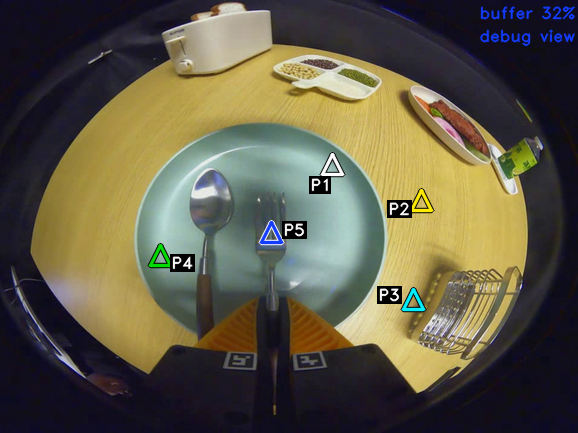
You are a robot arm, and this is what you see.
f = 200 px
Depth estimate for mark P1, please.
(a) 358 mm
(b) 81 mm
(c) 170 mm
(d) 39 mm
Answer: c
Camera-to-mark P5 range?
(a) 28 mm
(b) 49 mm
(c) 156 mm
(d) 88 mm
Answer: c
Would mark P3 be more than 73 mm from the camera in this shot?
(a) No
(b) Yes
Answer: b
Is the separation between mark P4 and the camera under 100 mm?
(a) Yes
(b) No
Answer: b
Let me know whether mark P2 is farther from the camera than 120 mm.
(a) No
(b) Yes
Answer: b
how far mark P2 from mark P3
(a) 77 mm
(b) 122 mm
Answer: b
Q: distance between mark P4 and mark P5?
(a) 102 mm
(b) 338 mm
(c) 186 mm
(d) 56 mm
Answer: a
